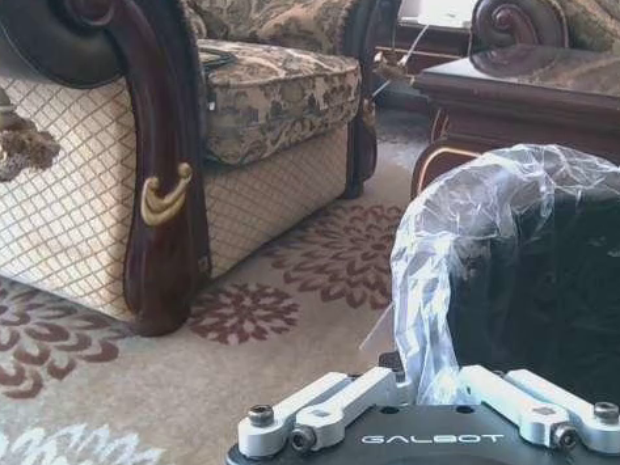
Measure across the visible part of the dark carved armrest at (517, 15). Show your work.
Real size: about 30.0 cm
Edge pixels: (473, 16), (562, 15)
Size in pixels = sqrt((562 - 473)^2 + (16 - 15)^2) = 89 px
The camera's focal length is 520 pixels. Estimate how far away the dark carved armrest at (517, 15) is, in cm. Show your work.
Distance from the camera = focal length * real size / size in pixels = 520 * 30.0 / 89 = 175.3 cm
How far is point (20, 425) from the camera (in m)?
0.754
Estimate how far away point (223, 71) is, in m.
0.959
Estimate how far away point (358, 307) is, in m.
1.118
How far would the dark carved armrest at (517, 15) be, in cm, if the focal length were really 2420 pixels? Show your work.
Distance from the camera = focal length * real size / size in pixels = 2420 * 30.0 / 89 = 815.7 cm
